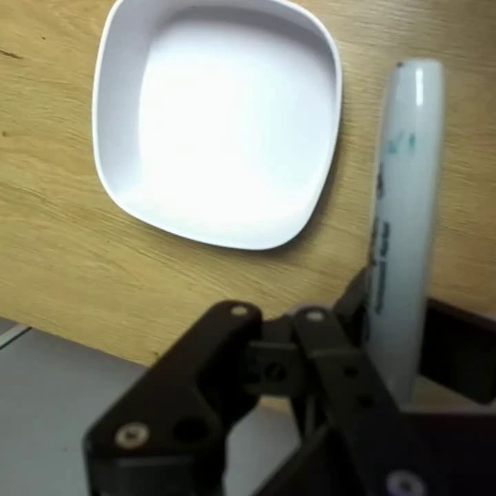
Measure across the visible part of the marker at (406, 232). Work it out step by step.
Real size ≈ 1.6 cm
Edge pixels: (371, 229), (432, 235)
Apparent size = √((432 - 371)² + (235 - 229)²) = 61 px
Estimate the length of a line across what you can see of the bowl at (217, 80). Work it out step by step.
Real size ≈ 18.3 cm
Edge pixels: (92, 125), (337, 125)
Apparent size = 337 - 92 = 245 px
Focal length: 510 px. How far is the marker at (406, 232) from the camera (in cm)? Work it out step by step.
Depth = focal length · real size / apparent size = 510 · 1.6 / 61 = 13.4 cm
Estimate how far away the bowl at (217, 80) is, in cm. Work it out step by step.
Depth = focal length · real size / apparent size = 510 · 18.3 / 245 = 38.1 cm
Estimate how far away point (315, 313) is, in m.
0.13
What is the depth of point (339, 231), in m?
0.41
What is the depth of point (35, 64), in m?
0.43
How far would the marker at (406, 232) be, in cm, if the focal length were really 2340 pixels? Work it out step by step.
Depth = focal length · real size / apparent size = 2340 · 1.6 / 61 = 61.4 cm
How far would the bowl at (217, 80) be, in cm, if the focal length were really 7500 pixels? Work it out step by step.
Depth = focal length · real size / apparent size = 7500 · 18.3 / 245 = 560.2 cm
